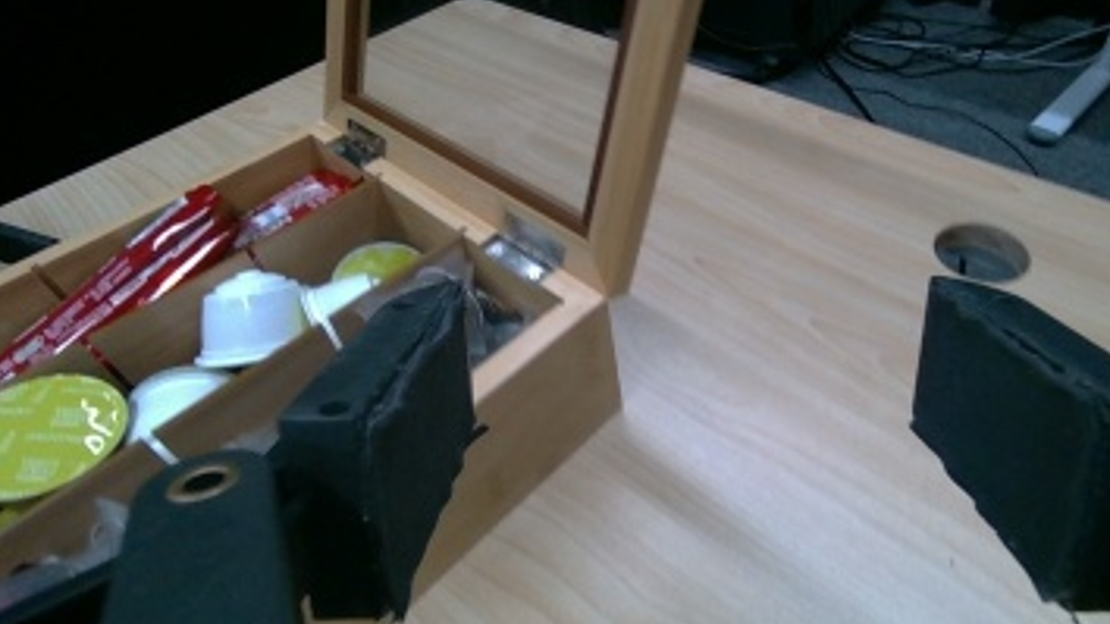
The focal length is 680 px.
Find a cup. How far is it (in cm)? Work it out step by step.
Pixel: (255, 321)
Edges: (202, 318), (302, 318)
Span in the image = 302 - 202 = 100 px
Actual span ≈ 4.0 cm
Depth = focal length · actual span / span in the image = 680 · 4.0 / 100 = 27.2 cm
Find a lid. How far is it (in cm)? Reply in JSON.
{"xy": [487, 111], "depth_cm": 31.9}
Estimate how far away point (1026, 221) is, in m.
0.40
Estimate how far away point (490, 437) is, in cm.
25.2
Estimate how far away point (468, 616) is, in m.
0.26
